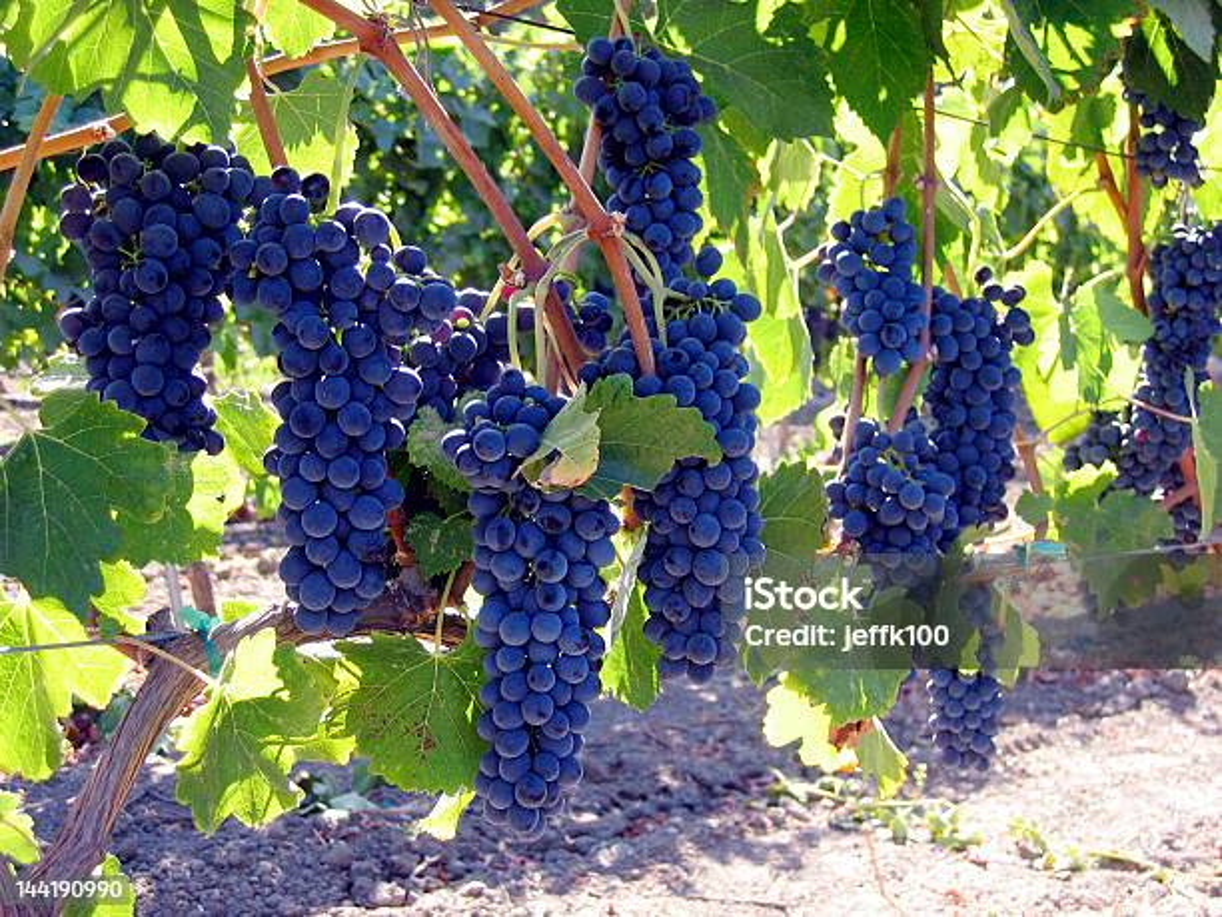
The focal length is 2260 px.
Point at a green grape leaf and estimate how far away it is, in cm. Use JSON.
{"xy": [775, 322], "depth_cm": 148.5}
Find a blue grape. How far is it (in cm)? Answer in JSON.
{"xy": [334, 392], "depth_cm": 95.9}
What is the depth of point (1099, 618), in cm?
134.6
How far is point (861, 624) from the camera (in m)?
1.29
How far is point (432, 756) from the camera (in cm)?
105.6
